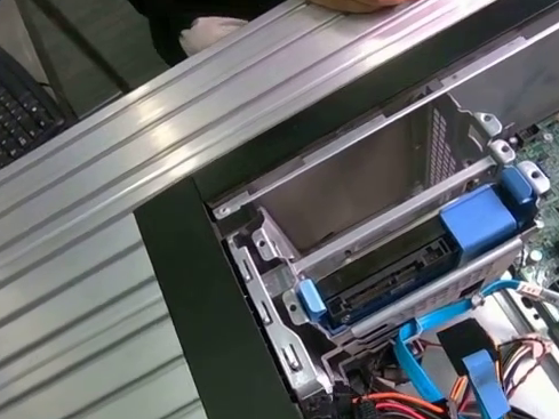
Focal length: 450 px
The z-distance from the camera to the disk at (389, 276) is 0.205 m.
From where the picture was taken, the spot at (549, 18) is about 0.215 m away.
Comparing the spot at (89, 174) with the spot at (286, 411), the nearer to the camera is the spot at (286, 411).
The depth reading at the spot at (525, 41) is 0.215 m.
